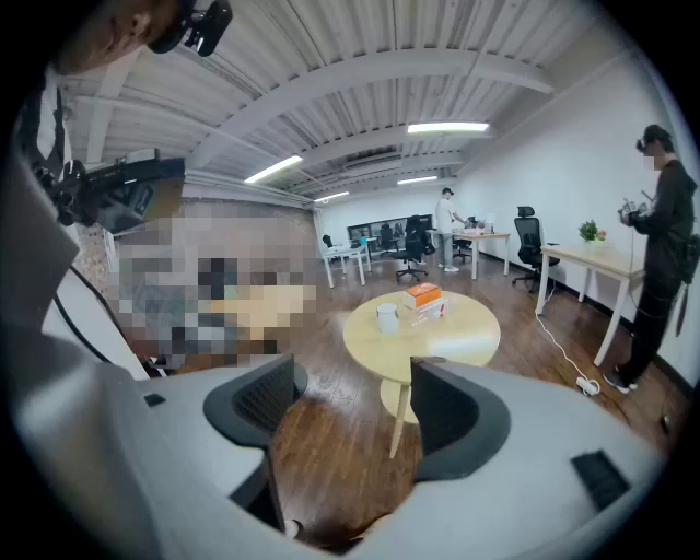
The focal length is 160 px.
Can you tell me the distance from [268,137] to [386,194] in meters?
4.197

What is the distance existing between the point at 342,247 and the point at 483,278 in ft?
9.231

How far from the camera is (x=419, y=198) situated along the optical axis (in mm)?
5196

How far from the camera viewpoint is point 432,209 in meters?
5.229

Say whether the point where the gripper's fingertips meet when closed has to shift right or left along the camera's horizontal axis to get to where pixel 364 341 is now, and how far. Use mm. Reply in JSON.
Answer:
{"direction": "right", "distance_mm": 53}

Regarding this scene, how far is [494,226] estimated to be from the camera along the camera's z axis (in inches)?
121.84

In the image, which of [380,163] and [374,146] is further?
[380,163]

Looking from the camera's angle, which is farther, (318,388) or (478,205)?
(478,205)

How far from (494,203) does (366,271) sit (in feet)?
11.748

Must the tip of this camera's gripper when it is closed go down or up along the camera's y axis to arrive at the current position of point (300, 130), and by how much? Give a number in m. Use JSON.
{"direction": "up", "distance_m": 2.500}

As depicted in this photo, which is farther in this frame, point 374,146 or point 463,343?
point 374,146

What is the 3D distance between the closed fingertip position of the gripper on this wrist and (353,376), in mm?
1327

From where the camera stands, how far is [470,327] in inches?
18.94

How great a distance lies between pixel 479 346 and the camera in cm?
39.1

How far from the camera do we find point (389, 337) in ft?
1.767

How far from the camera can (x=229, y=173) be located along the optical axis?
277.6 cm

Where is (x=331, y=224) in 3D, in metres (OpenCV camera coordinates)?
(-0.736, -1.956, 6.088)

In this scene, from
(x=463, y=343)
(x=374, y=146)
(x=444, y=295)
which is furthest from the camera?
(x=374, y=146)

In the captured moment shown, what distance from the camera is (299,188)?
473.7cm

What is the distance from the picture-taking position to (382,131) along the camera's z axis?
2.472 m

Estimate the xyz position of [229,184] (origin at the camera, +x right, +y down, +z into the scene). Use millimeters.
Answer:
(-2415, -1817, 2565)

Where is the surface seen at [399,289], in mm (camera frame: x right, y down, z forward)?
(843, 230, 2791)

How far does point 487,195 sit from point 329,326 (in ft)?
14.973

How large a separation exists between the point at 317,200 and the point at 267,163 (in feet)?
8.491

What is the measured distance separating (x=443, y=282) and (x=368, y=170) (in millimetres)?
3279

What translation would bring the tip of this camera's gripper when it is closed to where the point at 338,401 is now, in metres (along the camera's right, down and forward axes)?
(-0.082, 0.829, 0.880)

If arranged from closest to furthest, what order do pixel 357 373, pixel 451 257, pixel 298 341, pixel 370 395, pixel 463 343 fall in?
pixel 463 343 < pixel 370 395 < pixel 357 373 < pixel 298 341 < pixel 451 257
